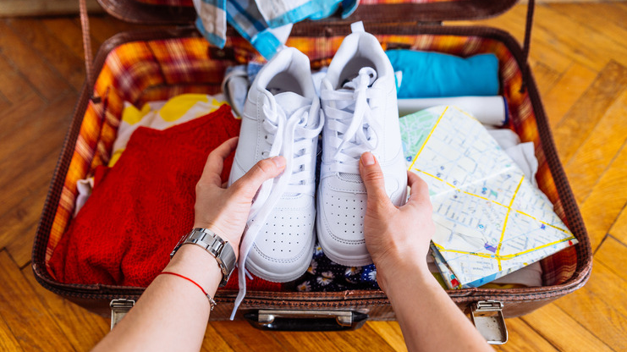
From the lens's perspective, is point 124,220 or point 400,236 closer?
point 400,236

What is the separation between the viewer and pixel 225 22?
77 cm

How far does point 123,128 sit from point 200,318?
1.93 ft

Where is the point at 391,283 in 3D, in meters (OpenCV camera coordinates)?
(0.10, 0.14, 0.48)

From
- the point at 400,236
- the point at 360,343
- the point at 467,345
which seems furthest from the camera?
the point at 360,343

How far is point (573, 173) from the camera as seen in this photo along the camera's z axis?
2.99ft

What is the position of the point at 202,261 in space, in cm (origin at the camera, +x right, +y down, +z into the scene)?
(-15, 11, 49)

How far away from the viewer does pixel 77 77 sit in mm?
1031

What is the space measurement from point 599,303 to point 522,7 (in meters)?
0.89

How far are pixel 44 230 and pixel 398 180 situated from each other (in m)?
0.62

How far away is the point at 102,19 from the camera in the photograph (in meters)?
1.14

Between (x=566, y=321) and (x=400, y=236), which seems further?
(x=566, y=321)

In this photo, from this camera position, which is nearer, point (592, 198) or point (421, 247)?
point (421, 247)

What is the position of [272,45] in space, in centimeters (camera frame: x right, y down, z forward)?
(-9, -29, 82)

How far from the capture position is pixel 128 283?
63 cm

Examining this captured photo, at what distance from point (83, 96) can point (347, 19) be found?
60cm

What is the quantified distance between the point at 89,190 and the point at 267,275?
1.50 feet

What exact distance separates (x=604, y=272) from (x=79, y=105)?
116cm

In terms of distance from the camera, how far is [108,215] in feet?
2.24

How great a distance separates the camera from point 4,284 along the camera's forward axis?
2.55 ft

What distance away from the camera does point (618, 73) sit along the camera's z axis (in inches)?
41.0

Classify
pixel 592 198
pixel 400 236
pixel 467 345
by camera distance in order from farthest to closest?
pixel 592 198, pixel 400 236, pixel 467 345

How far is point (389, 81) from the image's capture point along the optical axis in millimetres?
636
